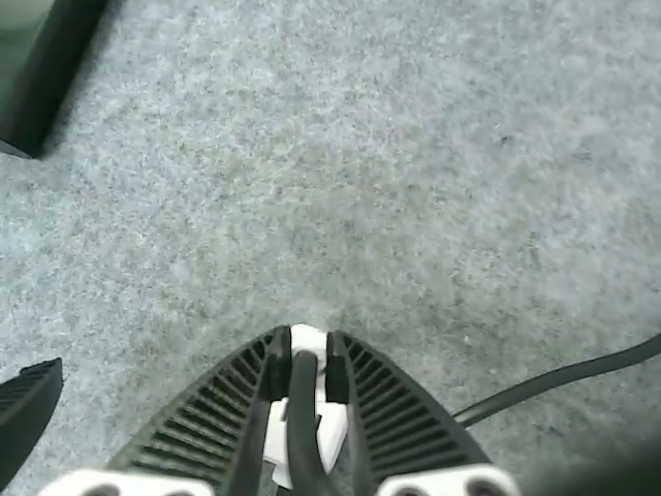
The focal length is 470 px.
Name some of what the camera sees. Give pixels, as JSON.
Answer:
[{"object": "white plug", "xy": [308, 337]}]

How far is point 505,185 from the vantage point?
216 mm

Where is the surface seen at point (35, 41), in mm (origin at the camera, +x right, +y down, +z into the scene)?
(-163, -113, 263)

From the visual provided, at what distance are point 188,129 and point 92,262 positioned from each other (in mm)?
87

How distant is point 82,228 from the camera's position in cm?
25.3

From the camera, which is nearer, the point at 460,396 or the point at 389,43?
the point at 460,396

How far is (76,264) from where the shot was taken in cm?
24.6

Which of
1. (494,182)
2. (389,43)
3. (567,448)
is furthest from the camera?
(389,43)

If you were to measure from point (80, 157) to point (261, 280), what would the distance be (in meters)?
0.135

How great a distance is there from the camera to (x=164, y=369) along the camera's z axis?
218mm

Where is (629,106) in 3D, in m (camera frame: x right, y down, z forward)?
(0.138, -0.063, 0.215)

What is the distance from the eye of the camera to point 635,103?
0.214 m

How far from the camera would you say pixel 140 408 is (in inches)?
8.45

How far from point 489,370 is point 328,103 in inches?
6.00

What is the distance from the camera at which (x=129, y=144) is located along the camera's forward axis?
0.263 metres

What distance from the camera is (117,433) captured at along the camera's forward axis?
0.698 feet

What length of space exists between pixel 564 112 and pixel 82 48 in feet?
0.901

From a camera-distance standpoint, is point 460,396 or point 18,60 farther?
point 18,60
